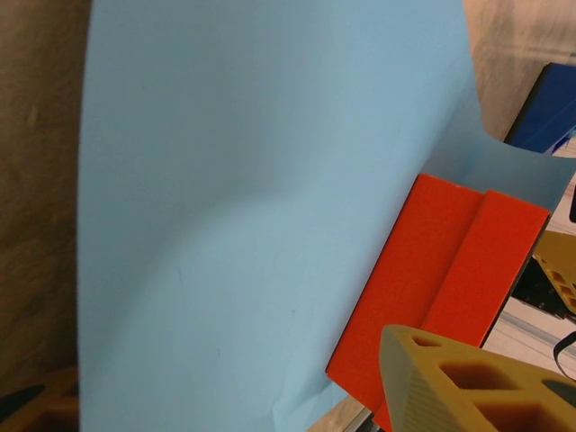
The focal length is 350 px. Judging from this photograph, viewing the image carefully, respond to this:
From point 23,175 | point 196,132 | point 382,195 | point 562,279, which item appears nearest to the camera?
point 23,175

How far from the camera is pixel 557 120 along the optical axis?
0.43 metres

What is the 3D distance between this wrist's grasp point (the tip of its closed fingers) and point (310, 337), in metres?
0.10

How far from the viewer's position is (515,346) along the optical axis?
74.1 centimetres

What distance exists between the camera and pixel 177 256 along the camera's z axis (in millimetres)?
86

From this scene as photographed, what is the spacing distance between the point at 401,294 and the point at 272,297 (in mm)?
106

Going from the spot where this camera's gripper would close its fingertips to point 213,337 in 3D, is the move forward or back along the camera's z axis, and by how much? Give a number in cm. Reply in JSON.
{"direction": "forward", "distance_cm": 2.0}

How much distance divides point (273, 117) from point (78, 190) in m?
0.05

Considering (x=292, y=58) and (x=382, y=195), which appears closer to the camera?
(x=292, y=58)

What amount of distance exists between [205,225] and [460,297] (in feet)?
0.52

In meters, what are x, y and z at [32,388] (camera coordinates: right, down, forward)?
(-0.046, 0.032, 0.064)

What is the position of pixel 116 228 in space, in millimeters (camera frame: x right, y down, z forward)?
(-34, 3, 70)

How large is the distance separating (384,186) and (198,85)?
0.13 meters

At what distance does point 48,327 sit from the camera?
6.9 centimetres

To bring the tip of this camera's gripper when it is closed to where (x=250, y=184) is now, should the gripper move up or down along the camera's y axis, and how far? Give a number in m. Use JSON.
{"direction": "up", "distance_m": 0.042}

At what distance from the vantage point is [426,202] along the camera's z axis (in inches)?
8.08

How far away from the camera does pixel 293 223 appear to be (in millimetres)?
123

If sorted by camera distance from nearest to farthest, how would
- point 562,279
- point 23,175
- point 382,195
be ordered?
point 23,175
point 382,195
point 562,279

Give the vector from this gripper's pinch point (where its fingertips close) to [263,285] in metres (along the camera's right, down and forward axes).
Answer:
(-0.008, -0.009, 0.031)

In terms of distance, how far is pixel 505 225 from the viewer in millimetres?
182

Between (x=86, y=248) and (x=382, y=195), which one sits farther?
(x=382, y=195)

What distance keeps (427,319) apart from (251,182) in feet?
0.49

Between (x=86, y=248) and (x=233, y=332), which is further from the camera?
(x=233, y=332)

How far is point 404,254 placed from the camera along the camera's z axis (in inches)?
8.23

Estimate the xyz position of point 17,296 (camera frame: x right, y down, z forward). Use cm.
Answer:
(-4.8, 1.5, 6.2)

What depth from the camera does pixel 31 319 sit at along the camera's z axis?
66 mm
